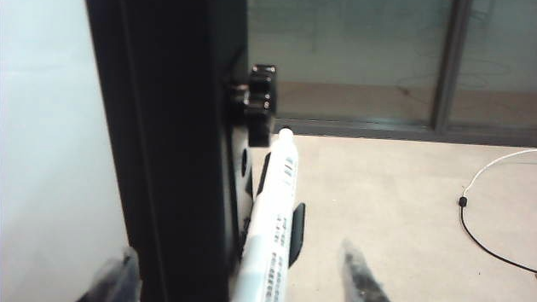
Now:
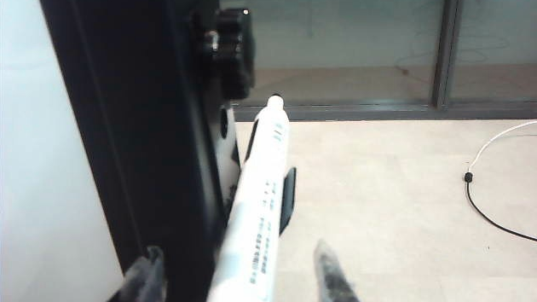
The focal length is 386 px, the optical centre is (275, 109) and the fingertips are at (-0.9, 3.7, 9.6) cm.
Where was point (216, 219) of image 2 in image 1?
[232, 252]
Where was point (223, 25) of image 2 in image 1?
[255, 83]
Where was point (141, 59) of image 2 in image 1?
[183, 110]
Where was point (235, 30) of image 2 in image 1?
[265, 89]
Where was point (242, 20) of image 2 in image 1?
[271, 79]
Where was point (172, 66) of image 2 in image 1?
[210, 118]
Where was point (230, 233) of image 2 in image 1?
[245, 267]
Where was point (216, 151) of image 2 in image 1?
[236, 189]
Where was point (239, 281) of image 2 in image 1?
out of view
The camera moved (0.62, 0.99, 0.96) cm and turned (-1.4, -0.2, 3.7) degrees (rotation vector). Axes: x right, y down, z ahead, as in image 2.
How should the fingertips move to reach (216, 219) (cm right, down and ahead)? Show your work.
Same point in image 1: (232, 252)
Lens distortion: small
With the camera's turn undone = (232, 252) rotated by (1.4, 0.2, -3.7) degrees = (243, 244)
Shift in x = 243 - 216 = 27 px
Pixels from centre = 243 - 275 = -32 px
Depth = (focal length · move right - pixels from centre · move ahead) / shift = (386 · 0.62 - (-32) · 0.96) / 27 = (239.32 - (-30.72)) / 27 = 270.04 / 27 = 10.0 cm
Right of the camera = (x - centre x) · depth / focal length = (216 - 275) · 10.0 / 386 = -1.5 cm
Down from the camera = (y - centre y) · depth / focal length = (219 - 109) · 10.0 / 386 = 2.8 cm
Offset = (right, down, depth) - fingertips = (-1.5, 2.8, 10.0) - (-0.9, 3.7, 9.6) = (-0.6, -0.9, 0.4) cm
Between the fingers? maybe
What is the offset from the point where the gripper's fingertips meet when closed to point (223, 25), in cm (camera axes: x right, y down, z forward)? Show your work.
Same point in image 1: (255, 83)
Lens distortion: small
With the camera's turn undone = (255, 83) rotated by (1.4, 0.2, -3.7) degrees = (254, 75)
Shift in y = 75 - 25 = 50 px
Pixels from centre = 75 - 109 = -34 px
Depth = (focal length · move down - pixels from centre · move ahead) / shift = (386 · 0.99 - (-34) · 0.96) / 50 = (382.14 - (-32.64)) / 50 = 414.78 / 50 = 8.3 cm
Right of the camera = (x - centre x) · depth / focal length = (223 - 275) · 8.3 / 386 = -1.1 cm
Down from the camera = (y - centre y) · depth / focal length = (25 - 109) · 8.3 / 386 = -1.8 cm
Offset = (right, down, depth) - fingertips = (-1.1, -1.8, 8.3) - (-0.9, 3.7, 9.6) = (-0.2, -5.5, -1.3) cm
Between the fingers? no
